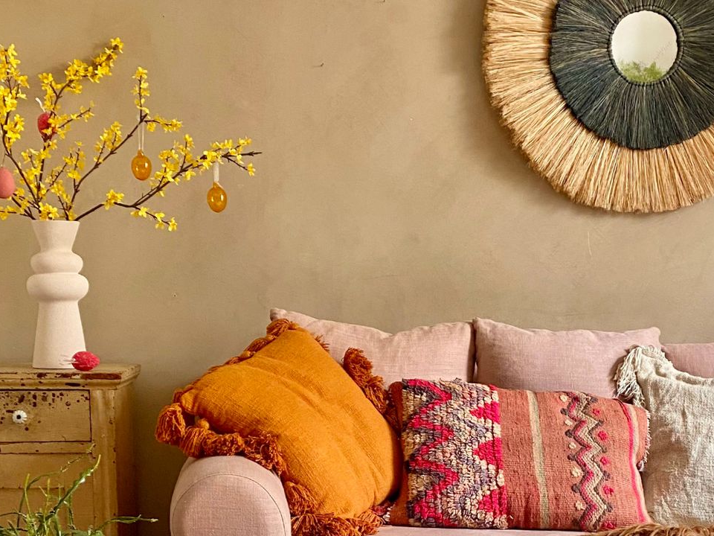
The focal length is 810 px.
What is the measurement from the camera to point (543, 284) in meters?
2.55

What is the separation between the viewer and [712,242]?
2525mm

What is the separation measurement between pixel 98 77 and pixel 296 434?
1.32 metres

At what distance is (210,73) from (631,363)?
152 cm

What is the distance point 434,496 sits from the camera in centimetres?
189

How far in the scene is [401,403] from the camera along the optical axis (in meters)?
2.02

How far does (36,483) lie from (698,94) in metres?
2.21

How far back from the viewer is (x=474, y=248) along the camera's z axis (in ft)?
8.39

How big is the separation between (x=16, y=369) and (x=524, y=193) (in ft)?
5.15

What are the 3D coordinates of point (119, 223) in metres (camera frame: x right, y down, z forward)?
(-0.75, -0.14, 2.58)

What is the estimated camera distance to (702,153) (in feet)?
8.08

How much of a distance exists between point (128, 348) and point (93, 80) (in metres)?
0.82

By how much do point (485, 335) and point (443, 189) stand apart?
54 centimetres

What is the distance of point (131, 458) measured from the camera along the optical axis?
2426 millimetres

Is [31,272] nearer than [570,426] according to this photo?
No

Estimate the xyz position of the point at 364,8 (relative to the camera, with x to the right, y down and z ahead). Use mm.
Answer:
(25, -809, 2539)

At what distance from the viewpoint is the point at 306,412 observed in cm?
183

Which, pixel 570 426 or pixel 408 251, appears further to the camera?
pixel 408 251

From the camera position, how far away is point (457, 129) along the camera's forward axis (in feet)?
8.33

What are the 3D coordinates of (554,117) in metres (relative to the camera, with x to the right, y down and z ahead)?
(0.60, -0.46, 2.47)
